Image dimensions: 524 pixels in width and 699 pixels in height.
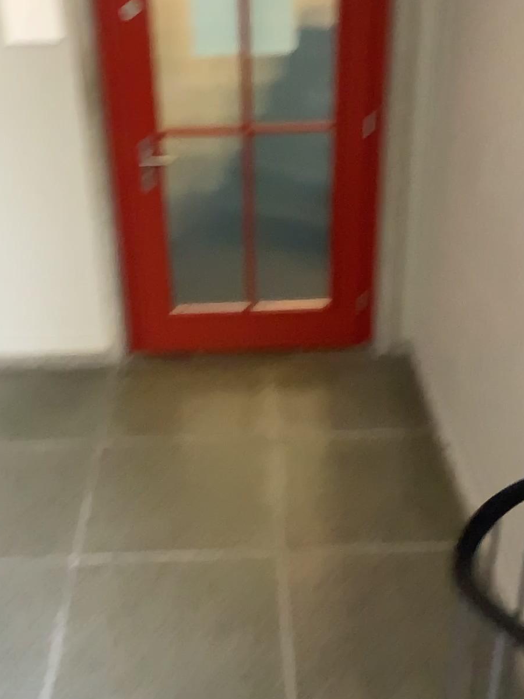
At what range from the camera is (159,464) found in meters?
3.75

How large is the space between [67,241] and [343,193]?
1.24 m

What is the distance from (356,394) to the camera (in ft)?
13.8

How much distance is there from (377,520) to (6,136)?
217 cm

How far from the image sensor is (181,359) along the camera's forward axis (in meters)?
4.45

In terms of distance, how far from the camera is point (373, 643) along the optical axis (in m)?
2.94

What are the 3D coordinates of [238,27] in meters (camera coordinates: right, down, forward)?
(-0.10, -1.31, 3.73)

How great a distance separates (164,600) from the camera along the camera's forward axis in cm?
312

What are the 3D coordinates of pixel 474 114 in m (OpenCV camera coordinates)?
(0.70, -0.77, 3.04)

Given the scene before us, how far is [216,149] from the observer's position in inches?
157

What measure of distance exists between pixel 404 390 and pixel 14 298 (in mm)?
1817

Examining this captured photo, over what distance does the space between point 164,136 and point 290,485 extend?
61.9 inches

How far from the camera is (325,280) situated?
4307 millimetres

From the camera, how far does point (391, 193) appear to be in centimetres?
409

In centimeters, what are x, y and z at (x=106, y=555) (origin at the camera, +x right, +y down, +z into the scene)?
(-55, 73, 330)

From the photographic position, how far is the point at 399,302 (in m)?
4.23
